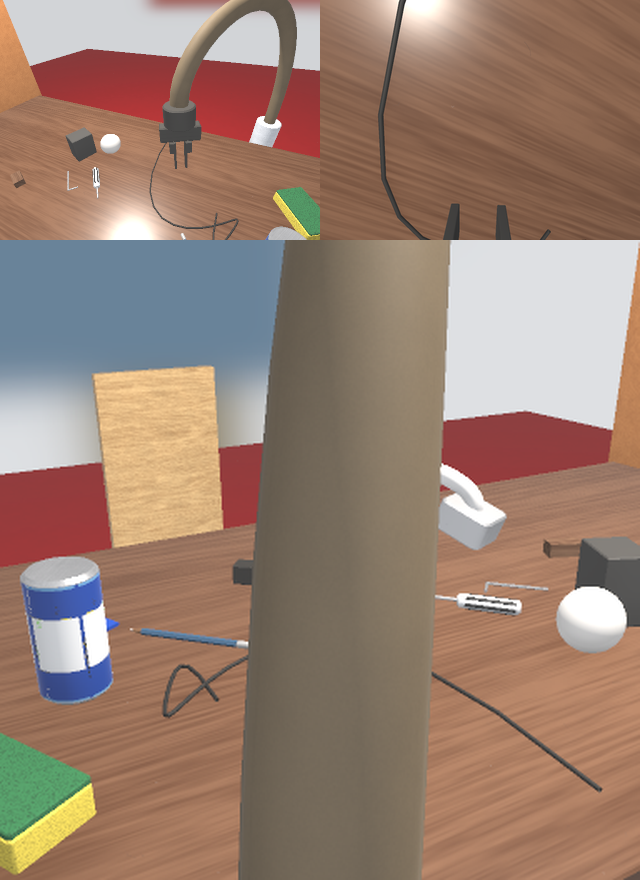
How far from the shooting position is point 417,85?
6.89 inches

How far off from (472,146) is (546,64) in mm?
93

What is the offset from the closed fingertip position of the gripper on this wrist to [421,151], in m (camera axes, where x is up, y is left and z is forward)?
(0.031, 0.051, 0.066)

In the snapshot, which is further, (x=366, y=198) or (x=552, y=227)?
(x=552, y=227)

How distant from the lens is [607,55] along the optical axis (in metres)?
0.174

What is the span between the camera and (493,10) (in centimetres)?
15.9

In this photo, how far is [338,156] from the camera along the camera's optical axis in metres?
0.193

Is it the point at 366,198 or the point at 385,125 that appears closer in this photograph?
the point at 385,125

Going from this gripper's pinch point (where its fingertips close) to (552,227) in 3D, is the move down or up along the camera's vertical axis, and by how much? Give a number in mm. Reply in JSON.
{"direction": "down", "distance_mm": 56}

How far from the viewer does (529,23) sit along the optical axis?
16.3 cm

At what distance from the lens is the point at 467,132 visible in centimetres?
19.1

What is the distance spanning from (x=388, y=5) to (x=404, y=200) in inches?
6.68

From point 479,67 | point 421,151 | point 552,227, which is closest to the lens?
point 479,67

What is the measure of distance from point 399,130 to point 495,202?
4.55 inches

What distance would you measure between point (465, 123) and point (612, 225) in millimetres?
199

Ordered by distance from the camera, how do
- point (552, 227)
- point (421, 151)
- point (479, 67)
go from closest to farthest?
1. point (479, 67)
2. point (421, 151)
3. point (552, 227)

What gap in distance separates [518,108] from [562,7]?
82 millimetres

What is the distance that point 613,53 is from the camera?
17.4 cm

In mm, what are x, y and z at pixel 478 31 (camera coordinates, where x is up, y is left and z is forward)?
(66, 1, 163)

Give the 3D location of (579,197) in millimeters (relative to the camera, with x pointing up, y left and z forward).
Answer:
(-79, -101, 222)

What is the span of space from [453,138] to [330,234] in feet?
0.544

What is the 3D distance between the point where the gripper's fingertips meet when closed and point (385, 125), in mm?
111

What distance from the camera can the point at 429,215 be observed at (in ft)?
0.723

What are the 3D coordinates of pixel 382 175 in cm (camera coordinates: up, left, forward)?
(-5.0, 8.9, 19.7)

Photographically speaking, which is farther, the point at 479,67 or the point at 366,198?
the point at 366,198

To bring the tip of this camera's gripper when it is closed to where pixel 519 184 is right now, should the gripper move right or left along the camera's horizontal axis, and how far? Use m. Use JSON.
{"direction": "right", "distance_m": 0.040}

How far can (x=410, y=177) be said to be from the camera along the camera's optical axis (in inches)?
8.04
